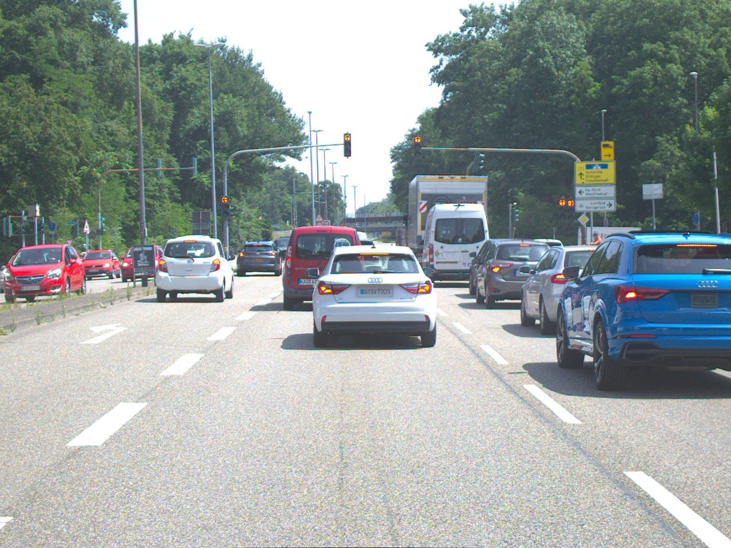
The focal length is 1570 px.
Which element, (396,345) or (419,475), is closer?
(419,475)

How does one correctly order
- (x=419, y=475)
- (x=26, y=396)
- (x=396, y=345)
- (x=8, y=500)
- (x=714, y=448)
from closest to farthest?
(x=8, y=500), (x=419, y=475), (x=714, y=448), (x=26, y=396), (x=396, y=345)

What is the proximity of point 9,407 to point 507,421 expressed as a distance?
180 inches

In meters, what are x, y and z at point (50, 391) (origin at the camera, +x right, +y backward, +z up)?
(-3.16, -15.63, -1.17)

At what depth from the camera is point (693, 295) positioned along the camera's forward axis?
1486 centimetres

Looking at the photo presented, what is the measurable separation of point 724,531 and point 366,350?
43.3 ft

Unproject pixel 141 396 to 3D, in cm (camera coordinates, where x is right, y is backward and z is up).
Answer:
(-216, -1510, -118)

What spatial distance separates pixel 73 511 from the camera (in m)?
8.93

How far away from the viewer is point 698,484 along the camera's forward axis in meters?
9.86

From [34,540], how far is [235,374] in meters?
9.39

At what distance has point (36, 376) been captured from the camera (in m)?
17.3

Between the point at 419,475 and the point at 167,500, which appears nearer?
the point at 167,500

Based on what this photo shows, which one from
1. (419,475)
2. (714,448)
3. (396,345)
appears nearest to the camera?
(419,475)

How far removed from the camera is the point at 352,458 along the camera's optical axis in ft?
36.0

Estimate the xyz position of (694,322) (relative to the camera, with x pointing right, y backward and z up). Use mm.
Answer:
(3097, -14801, -455)

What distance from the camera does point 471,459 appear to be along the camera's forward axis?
431 inches

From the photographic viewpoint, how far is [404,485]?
32.4 feet

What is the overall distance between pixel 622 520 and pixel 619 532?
0.71ft

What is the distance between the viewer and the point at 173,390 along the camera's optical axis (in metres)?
15.6

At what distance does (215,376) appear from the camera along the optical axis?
56.7ft

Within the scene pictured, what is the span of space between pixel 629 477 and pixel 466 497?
132 cm

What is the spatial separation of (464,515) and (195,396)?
675cm

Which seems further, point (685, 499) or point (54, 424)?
point (54, 424)
